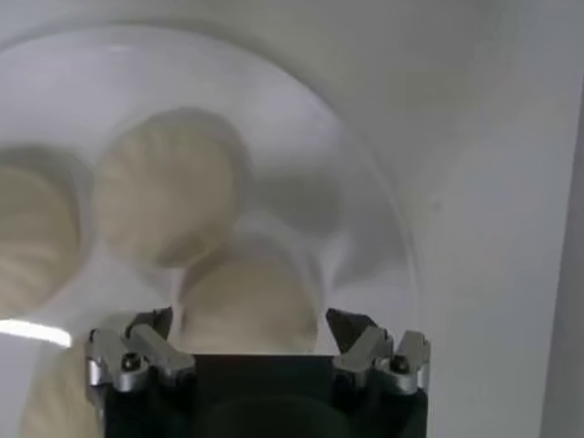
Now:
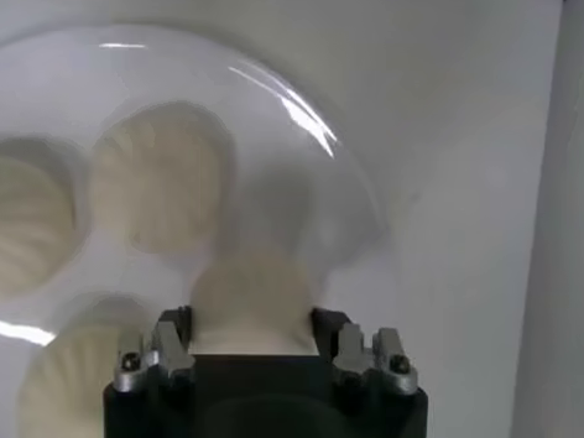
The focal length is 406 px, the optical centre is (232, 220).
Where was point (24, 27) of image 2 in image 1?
[24, 31]
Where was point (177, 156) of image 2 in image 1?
[187, 164]
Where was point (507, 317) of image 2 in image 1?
[538, 330]
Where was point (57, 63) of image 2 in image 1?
[59, 68]
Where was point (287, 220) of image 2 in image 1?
[304, 231]
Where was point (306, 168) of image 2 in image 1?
[323, 176]
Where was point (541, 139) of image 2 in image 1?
[570, 140]
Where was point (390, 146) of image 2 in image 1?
[411, 151]
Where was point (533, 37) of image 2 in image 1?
[561, 33]
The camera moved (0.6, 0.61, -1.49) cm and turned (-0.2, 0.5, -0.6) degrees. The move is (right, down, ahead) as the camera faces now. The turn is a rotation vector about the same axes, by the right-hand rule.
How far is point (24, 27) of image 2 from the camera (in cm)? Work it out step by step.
Match in image 1: (24, 31)
Lens distortion: small
Corrected for the turn = (24, 31) rotated by (0.2, -0.5, 0.6) degrees = (21, 26)
Disparity in x = 21 - 24 = -3 px, too small to triangulate
Estimated depth ≈ 25.1 cm
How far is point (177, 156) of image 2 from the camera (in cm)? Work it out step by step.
Match in image 1: (187, 164)
Lens distortion: small
Corrected for the turn = (187, 164) rotated by (0.2, -0.5, 0.6) degrees = (184, 162)
Disparity in x = 184 - 177 = 7 px, too small to triangulate
Estimated depth ≈ 25.8 cm
